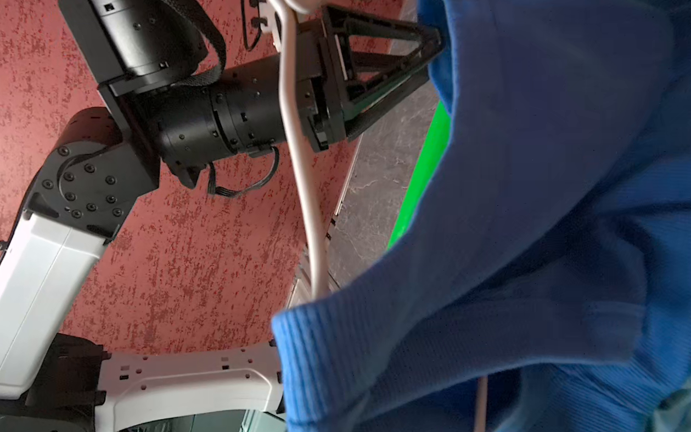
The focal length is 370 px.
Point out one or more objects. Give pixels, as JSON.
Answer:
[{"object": "white hanger", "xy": [304, 173]}]

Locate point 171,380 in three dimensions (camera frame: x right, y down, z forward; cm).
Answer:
(-17.9, 15.6, 36.0)

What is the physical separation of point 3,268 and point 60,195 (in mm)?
73

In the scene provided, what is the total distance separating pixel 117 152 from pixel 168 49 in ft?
0.223

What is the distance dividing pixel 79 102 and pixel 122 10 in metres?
0.416

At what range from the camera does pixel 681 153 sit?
0.187 m

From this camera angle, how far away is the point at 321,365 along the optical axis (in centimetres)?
7.1

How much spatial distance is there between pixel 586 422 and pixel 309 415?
0.183 metres

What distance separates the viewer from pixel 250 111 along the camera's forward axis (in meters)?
0.245

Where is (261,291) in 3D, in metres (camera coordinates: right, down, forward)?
(-0.186, 0.153, 0.787)

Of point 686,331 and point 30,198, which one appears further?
point 30,198

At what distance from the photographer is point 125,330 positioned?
0.685 m

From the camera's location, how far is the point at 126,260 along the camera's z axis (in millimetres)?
635

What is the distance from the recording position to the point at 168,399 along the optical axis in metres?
0.355

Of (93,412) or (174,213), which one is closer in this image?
(93,412)

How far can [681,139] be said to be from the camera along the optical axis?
192mm

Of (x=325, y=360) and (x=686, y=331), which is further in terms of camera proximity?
(x=686, y=331)

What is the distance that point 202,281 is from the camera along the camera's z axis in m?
0.717
